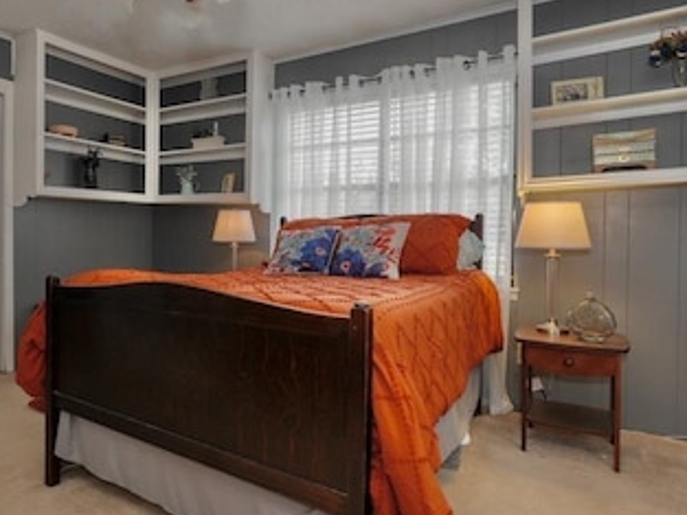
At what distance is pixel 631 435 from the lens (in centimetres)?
319

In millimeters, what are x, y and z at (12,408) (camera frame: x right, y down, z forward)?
(-1975, 902, 2770)

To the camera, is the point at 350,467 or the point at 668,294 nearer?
the point at 350,467

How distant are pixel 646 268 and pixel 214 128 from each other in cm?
308

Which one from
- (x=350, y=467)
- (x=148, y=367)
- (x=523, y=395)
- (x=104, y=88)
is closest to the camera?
(x=350, y=467)

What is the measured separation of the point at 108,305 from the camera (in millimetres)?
1828

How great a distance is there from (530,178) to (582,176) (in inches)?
9.8

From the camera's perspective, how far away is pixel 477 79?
3.44 meters

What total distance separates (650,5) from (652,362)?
1878mm

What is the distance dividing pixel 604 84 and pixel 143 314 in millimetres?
2789

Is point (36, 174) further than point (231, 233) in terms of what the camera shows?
No

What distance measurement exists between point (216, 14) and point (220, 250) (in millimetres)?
1922

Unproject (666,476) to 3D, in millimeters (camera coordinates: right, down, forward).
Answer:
(1329, 947, 2670)

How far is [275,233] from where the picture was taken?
13.2 feet

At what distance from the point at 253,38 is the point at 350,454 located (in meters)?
3.18

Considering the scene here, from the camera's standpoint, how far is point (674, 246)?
3143 mm

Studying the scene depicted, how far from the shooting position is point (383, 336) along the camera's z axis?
1504 mm

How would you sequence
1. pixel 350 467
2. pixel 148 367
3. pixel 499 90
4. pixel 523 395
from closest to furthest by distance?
pixel 350 467, pixel 148 367, pixel 523 395, pixel 499 90

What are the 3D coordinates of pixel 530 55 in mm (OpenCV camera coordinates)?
(948, -1106, 3105)

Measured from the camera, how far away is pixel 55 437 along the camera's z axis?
200 cm

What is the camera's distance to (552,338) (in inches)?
110

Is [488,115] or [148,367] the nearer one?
[148,367]

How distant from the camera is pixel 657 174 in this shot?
2880 millimetres
